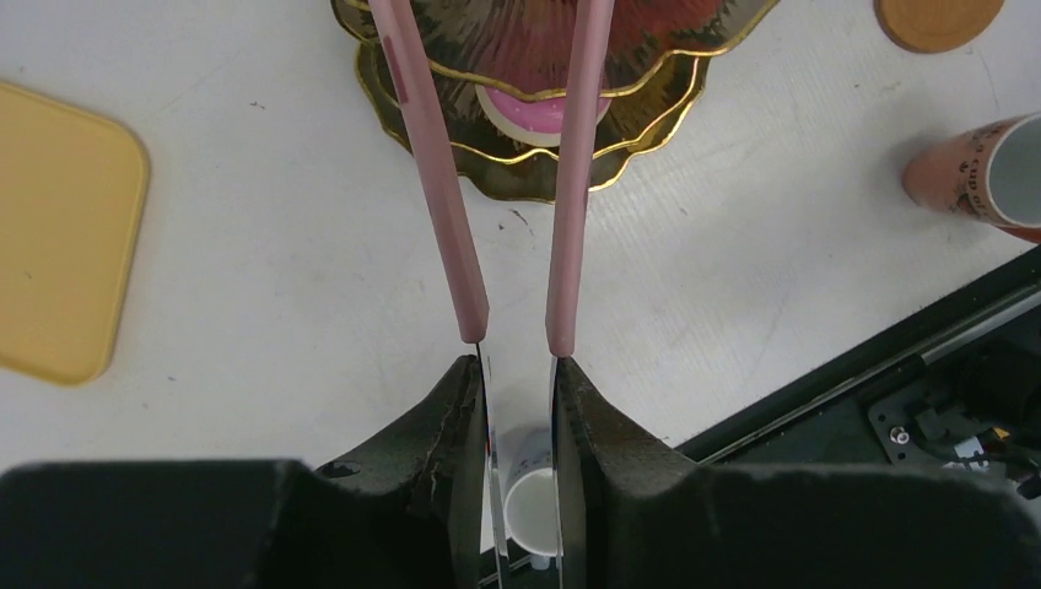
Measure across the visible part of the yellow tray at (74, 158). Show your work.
Actual size ≈ 22.1 cm
Edge pixels: (74, 108), (74, 383)
Size in the image = 383 − 108 = 275 px
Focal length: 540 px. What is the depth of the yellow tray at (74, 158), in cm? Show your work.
Depth = focal length × actual size ÷ size in the image = 540 × 22.1 ÷ 275 = 43.4 cm
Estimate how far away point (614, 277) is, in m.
0.42
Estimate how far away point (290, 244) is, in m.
0.42
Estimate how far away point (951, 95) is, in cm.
39.3
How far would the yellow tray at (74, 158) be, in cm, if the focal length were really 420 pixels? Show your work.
Depth = focal length × actual size ÷ size in the image = 420 × 22.1 ÷ 275 = 33.8 cm
